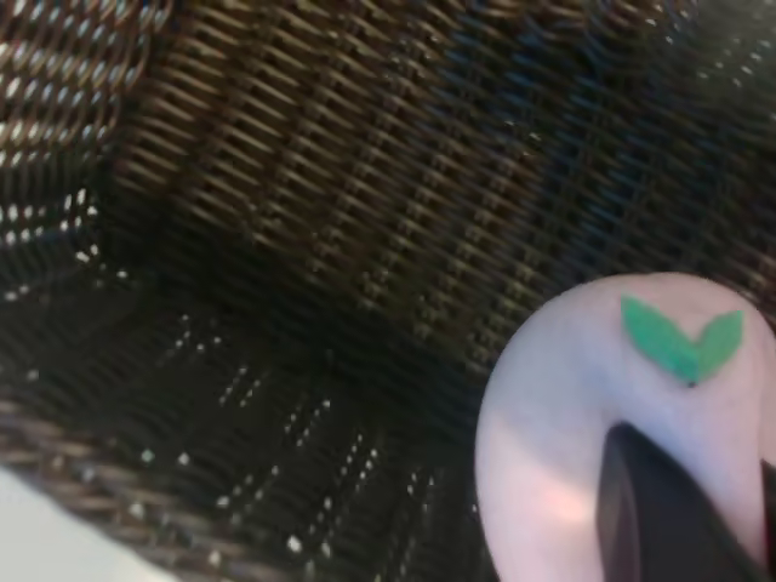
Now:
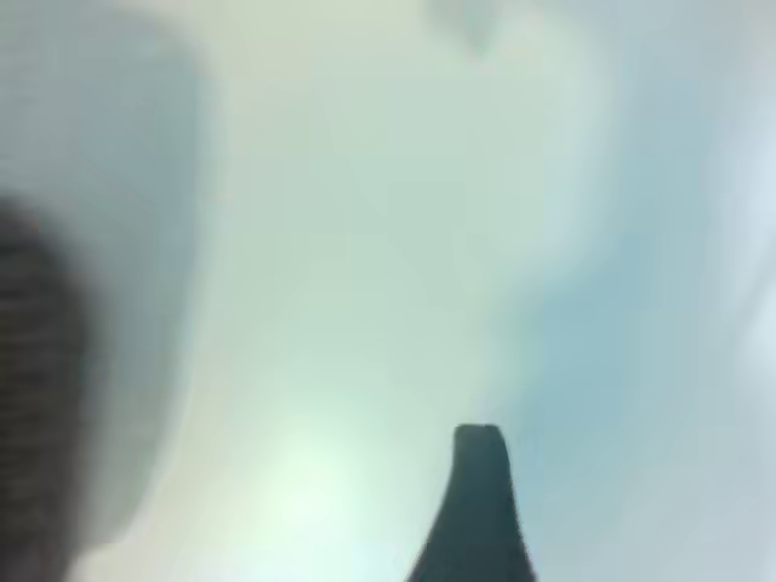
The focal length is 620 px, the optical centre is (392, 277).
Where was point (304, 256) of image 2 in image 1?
out of view
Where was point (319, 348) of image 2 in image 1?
out of view
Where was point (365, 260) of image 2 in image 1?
out of view
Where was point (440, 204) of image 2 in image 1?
out of view
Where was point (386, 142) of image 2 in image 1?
out of view
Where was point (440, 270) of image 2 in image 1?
out of view
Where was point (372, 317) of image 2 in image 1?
out of view
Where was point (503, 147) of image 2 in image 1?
out of view
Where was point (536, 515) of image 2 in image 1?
out of view
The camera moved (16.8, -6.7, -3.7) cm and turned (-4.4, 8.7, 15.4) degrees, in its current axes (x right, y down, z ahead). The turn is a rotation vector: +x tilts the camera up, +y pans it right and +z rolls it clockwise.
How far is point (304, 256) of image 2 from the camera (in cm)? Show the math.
Match in image 1: out of view, so can't triangulate
Depth: about 28.7 cm
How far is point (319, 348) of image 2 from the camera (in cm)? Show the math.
Match in image 1: out of view, so can't triangulate
Depth: about 29.0 cm
